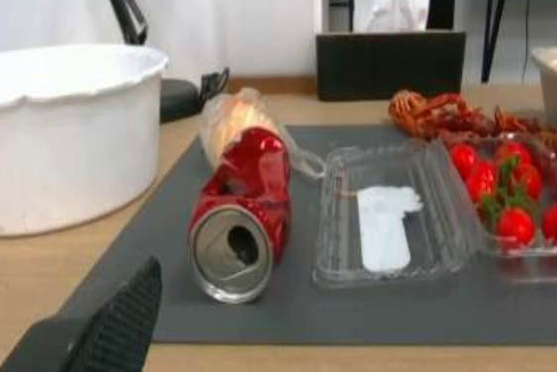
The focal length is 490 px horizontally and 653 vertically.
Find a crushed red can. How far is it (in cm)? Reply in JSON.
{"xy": [239, 227], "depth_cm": 30.7}
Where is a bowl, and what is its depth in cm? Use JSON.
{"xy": [36, 140], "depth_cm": 37.6}
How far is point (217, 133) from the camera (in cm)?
48.6
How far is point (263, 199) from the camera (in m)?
0.333
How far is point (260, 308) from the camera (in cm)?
31.1
